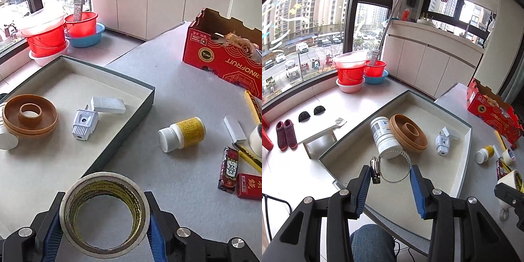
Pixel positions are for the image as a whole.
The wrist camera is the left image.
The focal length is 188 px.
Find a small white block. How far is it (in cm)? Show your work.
Position in the image: (107, 104)
Endpoints: (90, 104), (125, 106)
Apparent span = sqrt((125 - 90)^2 + (106 - 104)^2) = 35 px
True span: about 5.3 cm
Depth = focal length * true span / apparent span = 188 * 5.3 / 35 = 28.5 cm
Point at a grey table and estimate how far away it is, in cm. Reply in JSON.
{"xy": [194, 213], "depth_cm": 20.2}
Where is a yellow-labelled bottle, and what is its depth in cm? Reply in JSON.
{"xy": [182, 133], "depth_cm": 22.5}
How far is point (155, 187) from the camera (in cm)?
22.5
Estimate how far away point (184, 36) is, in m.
0.433
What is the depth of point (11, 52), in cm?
122.3
